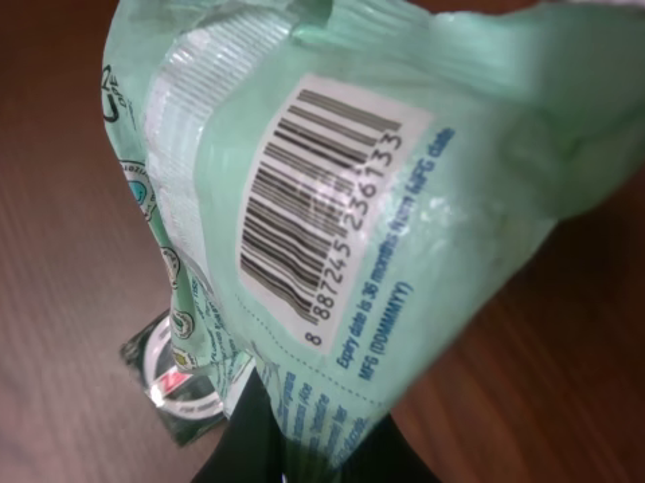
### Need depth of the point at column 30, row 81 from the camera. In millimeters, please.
272 mm

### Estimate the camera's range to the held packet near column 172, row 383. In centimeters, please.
21.7 cm

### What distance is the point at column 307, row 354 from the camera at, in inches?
2.5 in

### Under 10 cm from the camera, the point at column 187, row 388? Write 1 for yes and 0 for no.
0

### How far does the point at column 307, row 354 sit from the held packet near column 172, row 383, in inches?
7.1 in

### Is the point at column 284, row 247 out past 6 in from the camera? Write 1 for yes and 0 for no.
0

